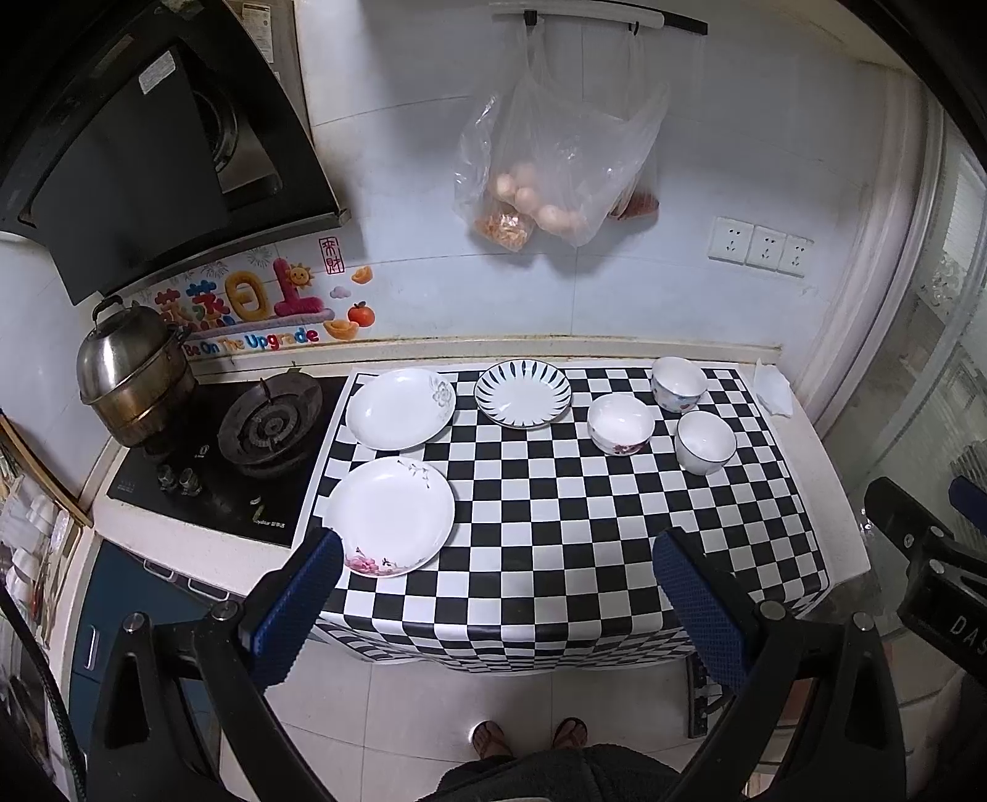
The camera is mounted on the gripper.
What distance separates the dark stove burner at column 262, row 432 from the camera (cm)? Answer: 62.3 cm
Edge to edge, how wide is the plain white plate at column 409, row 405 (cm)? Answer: 19.5 cm
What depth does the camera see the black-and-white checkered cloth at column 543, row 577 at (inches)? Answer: 16.8 in
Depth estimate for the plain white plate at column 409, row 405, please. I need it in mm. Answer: 672 mm
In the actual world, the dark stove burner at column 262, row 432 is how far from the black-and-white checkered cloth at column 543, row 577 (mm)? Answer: 565 mm
